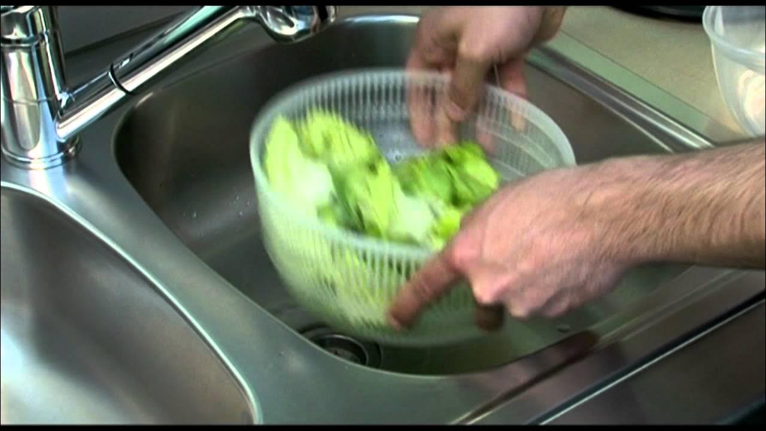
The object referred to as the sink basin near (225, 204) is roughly 49.8 cm long.
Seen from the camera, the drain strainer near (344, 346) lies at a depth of 103.1 cm.
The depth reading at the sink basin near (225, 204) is 115.0 cm.
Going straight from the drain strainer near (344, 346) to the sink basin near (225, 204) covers 19.7 cm.
